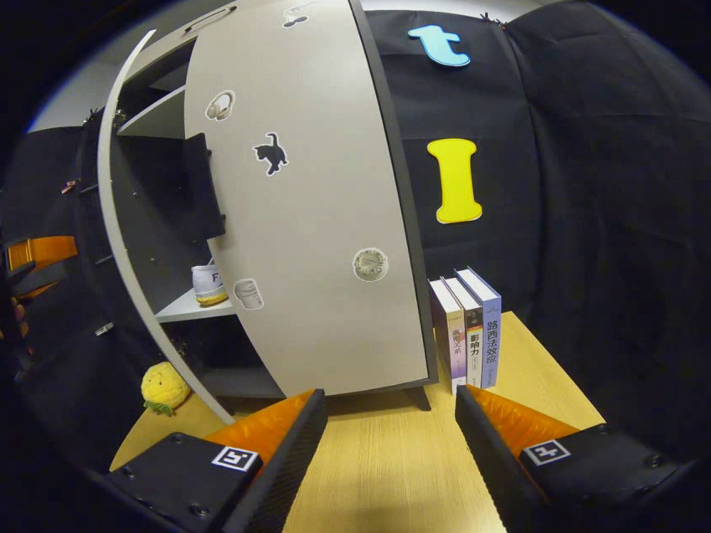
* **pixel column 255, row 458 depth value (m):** 0.064
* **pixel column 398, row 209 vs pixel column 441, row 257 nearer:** pixel column 398, row 209
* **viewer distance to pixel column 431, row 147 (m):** 0.645
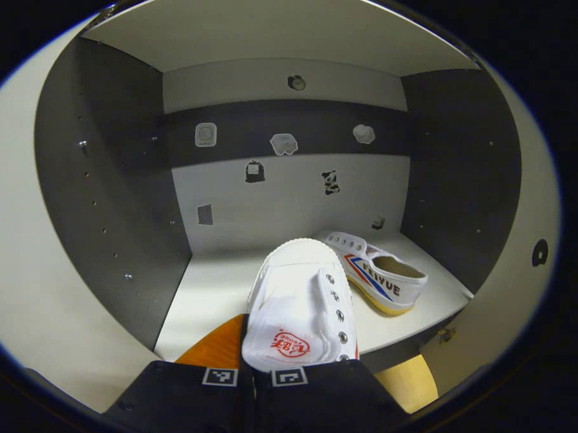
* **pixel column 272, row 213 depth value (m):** 0.384
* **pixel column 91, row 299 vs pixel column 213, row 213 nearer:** pixel column 91, row 299
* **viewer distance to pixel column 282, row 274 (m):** 0.149
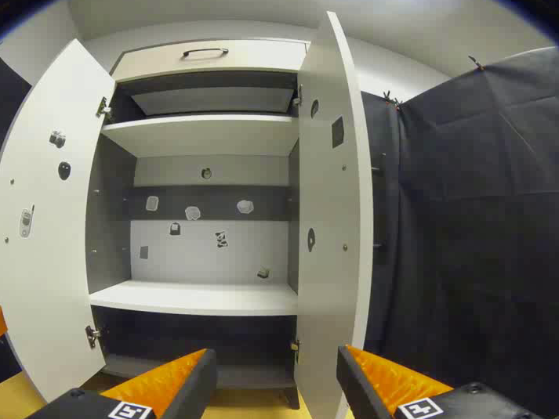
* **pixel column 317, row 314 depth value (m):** 0.330
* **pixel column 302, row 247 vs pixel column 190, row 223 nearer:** pixel column 302, row 247
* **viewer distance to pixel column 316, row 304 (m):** 0.343
